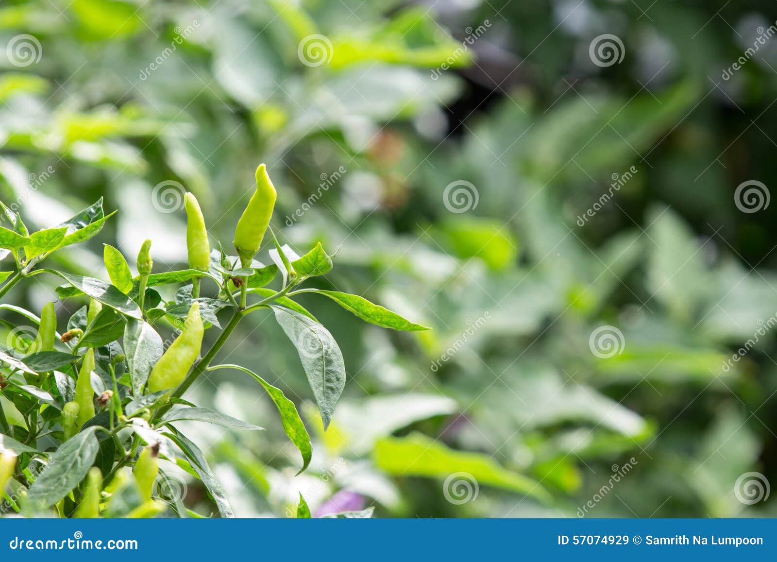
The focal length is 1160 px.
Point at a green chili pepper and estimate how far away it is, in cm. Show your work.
Location: (255, 217)
Edges: (243, 263), (265, 166)
Apparent span = sqrt((265 - 243)**2 + (263 - 166)**2) = 99 px
Real span ~ 3.0 cm
Depth = focal length * real span / apparent span = 1160 * 3.0 / 99 = 35.2 cm
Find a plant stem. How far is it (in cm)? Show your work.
Location: (208, 357)
Edges: (165, 408), (243, 313)
Apparent span = sqrt((243 - 165)**2 + (408 - 313)**2) = 123 px
Real span ~ 3.6 cm
Depth = focal length * real span / apparent span = 1160 * 3.6 / 123 = 34.0 cm
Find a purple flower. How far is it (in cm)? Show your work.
Location: (342, 503)
Edges: (315, 510), (364, 497)
Apparent span = sqrt((364 - 315)**2 + (510 - 497)**2) = 51 px
Real span ~ 2.5 cm
Depth = focal length * real span / apparent span = 1160 * 2.5 / 51 = 56.9 cm
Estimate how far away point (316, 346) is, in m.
0.345
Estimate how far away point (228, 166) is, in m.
0.777
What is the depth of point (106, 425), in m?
0.333
